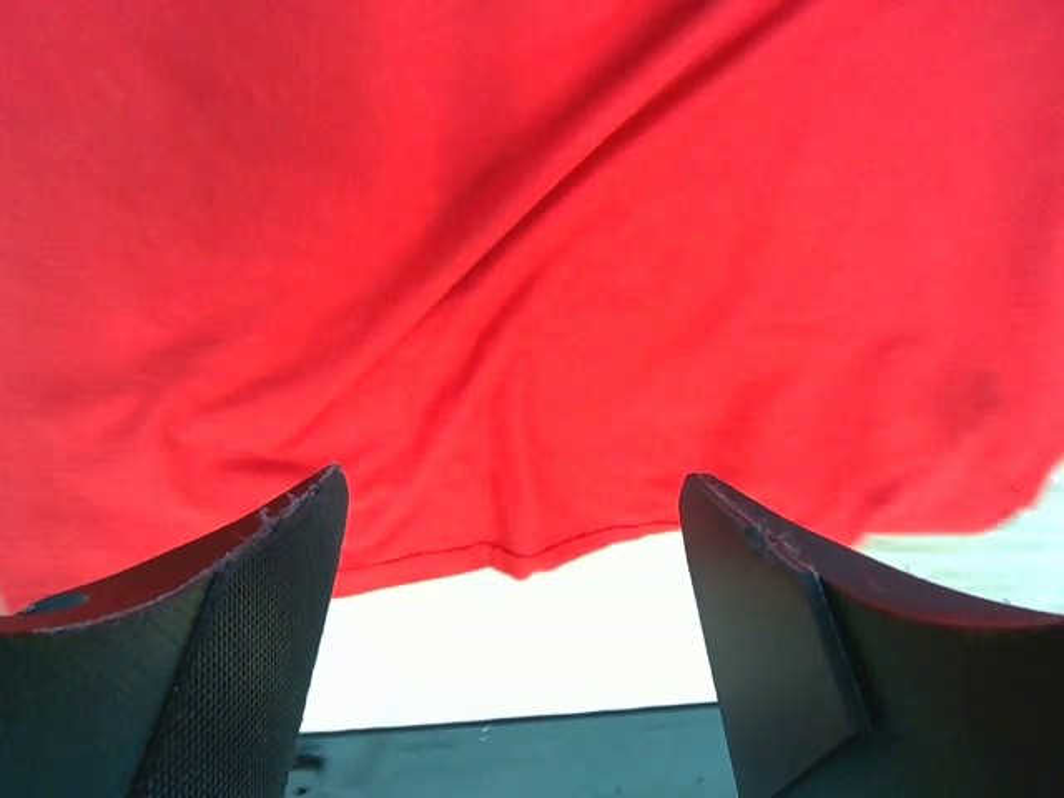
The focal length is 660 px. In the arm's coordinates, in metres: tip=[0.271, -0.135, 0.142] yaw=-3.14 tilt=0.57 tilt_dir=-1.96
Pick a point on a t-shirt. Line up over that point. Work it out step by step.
T-shirt: pixel (526, 261)
Spot straight below the gripper: (445, 337)
Offset right in the image: about 0.033 m
Offset up in the image: about 0.030 m
Image right, in the arm's axes = (cos(yaw), sin(yaw)) = (cos(-3.14), sin(-3.14)) = (-1.000, -0.002)
Image up, in the arm's axes = (-sin(yaw), cos(yaw)) = (0.002, -1.000)
Move = offset right * image right + offset up * image up = 0.033 * (-1.000, -0.002) + 0.030 * (0.002, -1.000) = (-0.033, -0.030) m
Goal = tip + move = (0.271, -0.135) + (-0.033, -0.030) = (0.238, -0.165) m
Length of the move = sqrt((-0.033)^2 + (-0.030)^2) = 0.045 m
Lined up before moving (within 0.02 m)? 0.045 >= 0.02, so no
